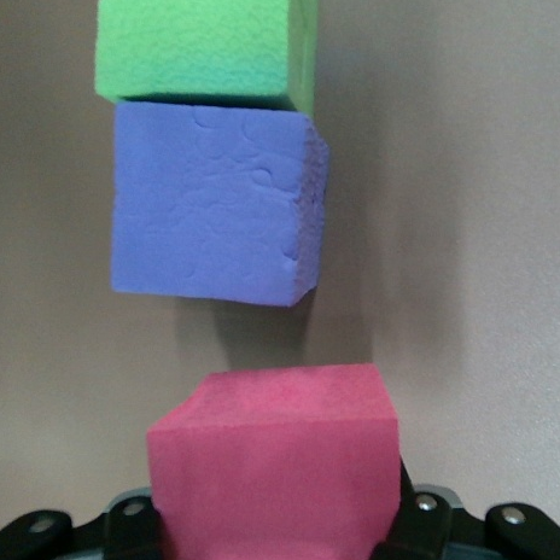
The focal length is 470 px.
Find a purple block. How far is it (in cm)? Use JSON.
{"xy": [220, 185], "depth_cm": 14.3}
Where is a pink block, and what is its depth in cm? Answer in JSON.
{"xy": [274, 466], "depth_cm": 12.1}
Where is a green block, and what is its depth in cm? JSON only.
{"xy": [220, 50], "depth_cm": 13.7}
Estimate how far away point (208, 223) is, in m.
0.145
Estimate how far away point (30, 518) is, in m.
0.105
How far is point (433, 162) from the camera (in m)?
0.184
